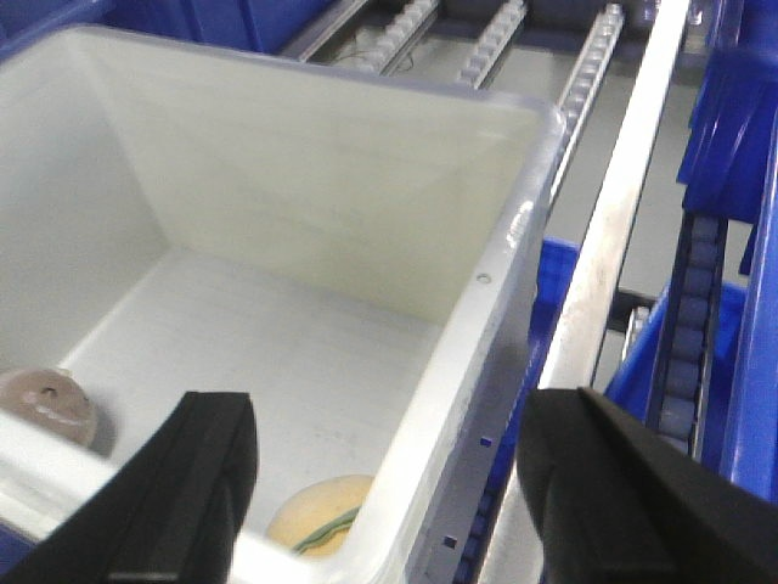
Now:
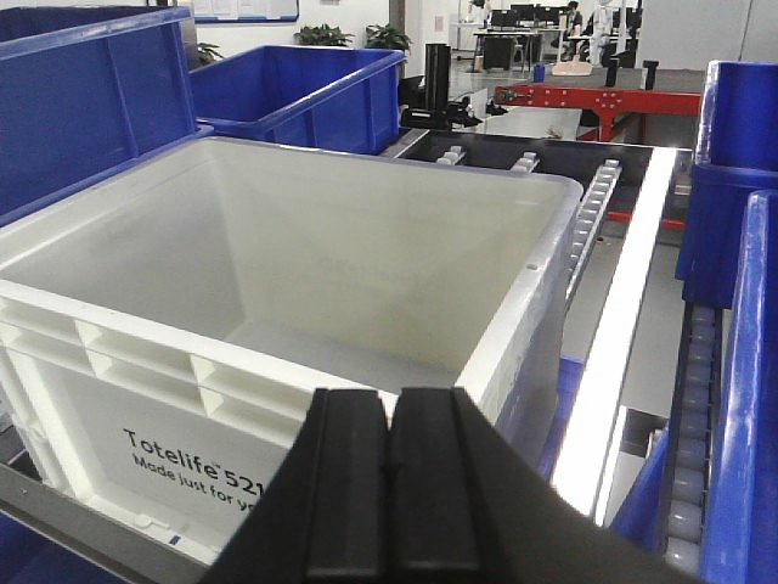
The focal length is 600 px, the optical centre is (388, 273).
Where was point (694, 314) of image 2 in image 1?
[695, 227]
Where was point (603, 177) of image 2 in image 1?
[601, 35]
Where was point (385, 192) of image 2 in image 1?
[312, 112]
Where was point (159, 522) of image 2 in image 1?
hidden
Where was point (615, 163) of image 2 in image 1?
[617, 10]
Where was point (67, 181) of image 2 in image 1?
out of view
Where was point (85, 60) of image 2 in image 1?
out of view
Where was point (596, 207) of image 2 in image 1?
[591, 76]
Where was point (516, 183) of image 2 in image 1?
[478, 108]
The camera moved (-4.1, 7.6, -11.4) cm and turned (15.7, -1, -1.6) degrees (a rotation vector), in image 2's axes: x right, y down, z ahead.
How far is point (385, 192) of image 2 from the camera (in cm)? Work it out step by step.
Same point in image 1: (312, 112)
Lens distortion: small
Without the rotation = (312, 112) rotated by (-15.7, 1, 1.6) degrees = (327, 278)
Shift in y = 278 − 192 = 86 px
Pixels from centre = 278 − 273 = 5 px
Depth = (focal length × move down − pixels from centre × move ahead) / shift = (600 × 7.6 − 5 × (-11.4)) / 86 = (4560 − (-57)) / 86 = 4617 / 86 = 53.7 cm
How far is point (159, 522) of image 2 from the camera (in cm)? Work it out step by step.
Same point in image 1: hidden, so can't triangulate
Depth ≈ 46.9 cm
